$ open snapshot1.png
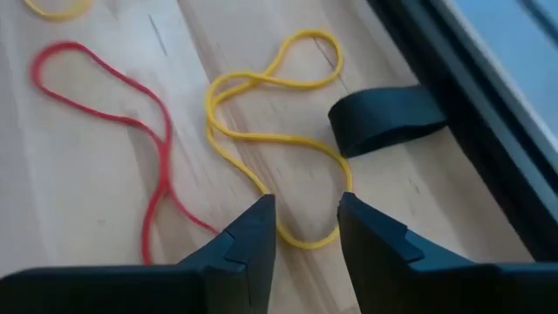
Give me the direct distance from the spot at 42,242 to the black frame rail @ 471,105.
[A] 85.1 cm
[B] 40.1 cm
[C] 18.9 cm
C
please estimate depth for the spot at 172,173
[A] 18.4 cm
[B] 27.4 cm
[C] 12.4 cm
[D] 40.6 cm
C
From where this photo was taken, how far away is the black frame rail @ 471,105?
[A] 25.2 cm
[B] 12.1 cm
B
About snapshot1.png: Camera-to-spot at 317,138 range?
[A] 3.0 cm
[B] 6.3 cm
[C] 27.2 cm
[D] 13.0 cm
D
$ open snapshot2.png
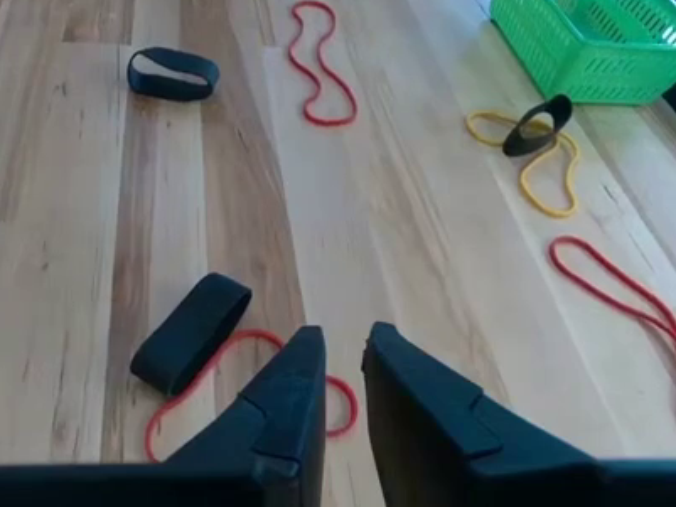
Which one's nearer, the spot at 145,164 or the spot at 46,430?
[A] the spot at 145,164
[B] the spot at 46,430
B
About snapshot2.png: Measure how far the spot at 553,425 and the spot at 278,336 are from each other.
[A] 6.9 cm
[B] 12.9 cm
B
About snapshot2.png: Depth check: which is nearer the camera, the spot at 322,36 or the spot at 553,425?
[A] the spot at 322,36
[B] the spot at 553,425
B
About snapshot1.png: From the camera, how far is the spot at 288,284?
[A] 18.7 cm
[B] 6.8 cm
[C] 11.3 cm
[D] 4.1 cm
C
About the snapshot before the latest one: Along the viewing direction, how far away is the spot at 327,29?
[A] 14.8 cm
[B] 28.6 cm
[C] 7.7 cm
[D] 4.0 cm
A
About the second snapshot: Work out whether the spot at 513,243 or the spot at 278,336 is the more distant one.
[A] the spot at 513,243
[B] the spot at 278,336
A
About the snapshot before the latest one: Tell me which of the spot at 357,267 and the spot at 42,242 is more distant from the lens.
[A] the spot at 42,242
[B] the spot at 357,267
A
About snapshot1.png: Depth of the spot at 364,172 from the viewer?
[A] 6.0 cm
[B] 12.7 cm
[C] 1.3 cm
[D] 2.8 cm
B
